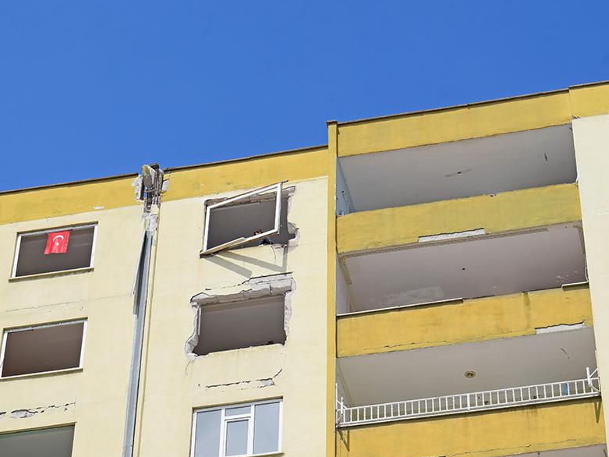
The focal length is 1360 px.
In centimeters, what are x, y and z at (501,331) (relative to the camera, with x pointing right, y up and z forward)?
(455, -237, 3132)

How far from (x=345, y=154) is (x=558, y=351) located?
7.89 m

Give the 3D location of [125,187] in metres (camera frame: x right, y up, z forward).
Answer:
(-4.81, 1.10, 36.64)

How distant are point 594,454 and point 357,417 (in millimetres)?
5411

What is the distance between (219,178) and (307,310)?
16.5 ft

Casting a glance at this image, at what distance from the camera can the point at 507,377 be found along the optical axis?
3269cm

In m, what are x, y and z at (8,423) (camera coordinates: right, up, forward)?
(-7.16, -4.73, 33.07)

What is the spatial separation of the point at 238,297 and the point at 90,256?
15.4 feet

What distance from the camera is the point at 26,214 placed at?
36.9 meters

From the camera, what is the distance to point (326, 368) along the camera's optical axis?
31.9m

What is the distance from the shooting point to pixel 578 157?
33.3 m

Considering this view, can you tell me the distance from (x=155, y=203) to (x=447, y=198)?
309 inches

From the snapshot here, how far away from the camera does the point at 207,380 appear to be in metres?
32.5

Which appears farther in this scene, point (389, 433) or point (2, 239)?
point (2, 239)

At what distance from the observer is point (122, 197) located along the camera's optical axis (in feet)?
120

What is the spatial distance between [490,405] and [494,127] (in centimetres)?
803

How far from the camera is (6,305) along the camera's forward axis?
35.2m

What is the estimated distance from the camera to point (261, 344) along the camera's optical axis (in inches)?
1395

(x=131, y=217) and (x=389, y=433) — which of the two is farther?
(x=131, y=217)

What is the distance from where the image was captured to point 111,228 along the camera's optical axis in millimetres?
35909
